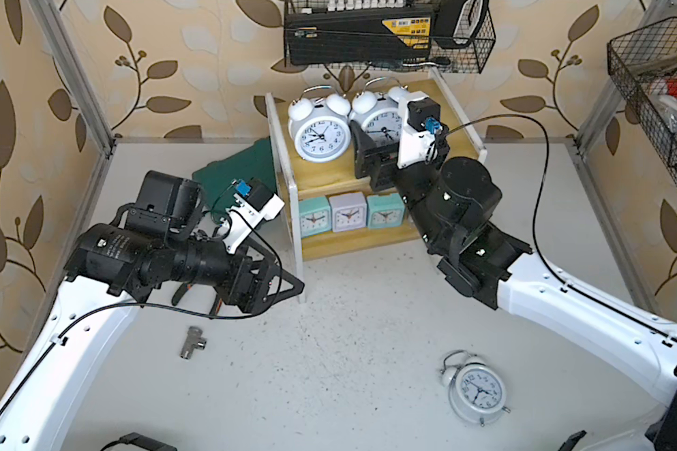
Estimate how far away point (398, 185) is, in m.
0.640
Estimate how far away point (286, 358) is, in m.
0.900
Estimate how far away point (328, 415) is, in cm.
83.3
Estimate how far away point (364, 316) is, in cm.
94.5
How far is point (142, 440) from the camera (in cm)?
68.8
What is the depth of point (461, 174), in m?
0.541
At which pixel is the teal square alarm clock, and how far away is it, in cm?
(313, 212), 83.7 cm
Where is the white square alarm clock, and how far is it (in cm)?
(348, 211), 84.7 cm
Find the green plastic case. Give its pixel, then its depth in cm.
(213, 181), 111.0 cm
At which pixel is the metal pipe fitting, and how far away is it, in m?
(195, 339), 0.898 m
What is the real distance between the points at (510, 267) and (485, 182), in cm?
10.0
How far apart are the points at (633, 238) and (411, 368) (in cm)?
59.7
